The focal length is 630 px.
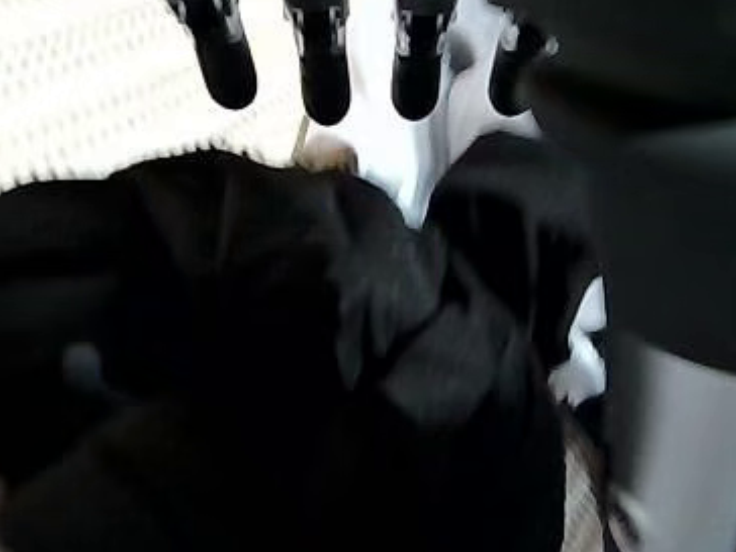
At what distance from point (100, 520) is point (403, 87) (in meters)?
0.123

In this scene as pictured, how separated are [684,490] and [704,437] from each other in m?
0.018

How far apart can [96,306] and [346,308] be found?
0.062 m

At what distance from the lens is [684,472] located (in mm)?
97

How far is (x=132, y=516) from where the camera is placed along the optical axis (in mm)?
131

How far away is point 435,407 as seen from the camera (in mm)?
178

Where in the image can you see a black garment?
[221,387]

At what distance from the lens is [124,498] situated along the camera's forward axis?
5.17 inches

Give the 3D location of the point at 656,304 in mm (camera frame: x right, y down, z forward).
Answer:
(33, 3, 74)

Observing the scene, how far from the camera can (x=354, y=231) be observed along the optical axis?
0.164 m

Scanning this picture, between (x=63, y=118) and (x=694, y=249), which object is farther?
(x=63, y=118)

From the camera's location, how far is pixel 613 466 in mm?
107

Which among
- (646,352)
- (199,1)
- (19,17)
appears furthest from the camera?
(19,17)

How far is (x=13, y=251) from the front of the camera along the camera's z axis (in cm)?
15.4

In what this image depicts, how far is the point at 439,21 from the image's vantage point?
144mm

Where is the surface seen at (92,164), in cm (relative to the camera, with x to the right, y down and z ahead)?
(-11.5, -4.6, 25.8)

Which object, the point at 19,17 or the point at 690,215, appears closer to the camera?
the point at 690,215
